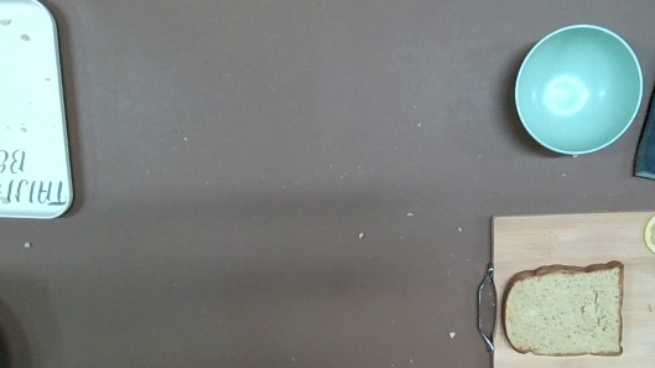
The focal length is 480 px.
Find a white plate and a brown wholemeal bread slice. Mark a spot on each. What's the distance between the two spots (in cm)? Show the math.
White plate: pixel (34, 187), depth ≈ 60.5 cm
Brown wholemeal bread slice: pixel (561, 309), depth ≈ 59.1 cm
Difference in the image plane ≈ 68.3 cm
Depth difference = 60.5 − 59.1 = 1.4 cm
Straight-line distance = √(difference in the image plane² + depth difference²) = √(68.3² + 1.4²) = 68.3 cm
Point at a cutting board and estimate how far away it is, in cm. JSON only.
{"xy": [576, 239], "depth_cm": 57.5}
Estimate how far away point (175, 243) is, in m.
0.614
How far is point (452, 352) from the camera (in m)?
0.620
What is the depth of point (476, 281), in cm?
60.2
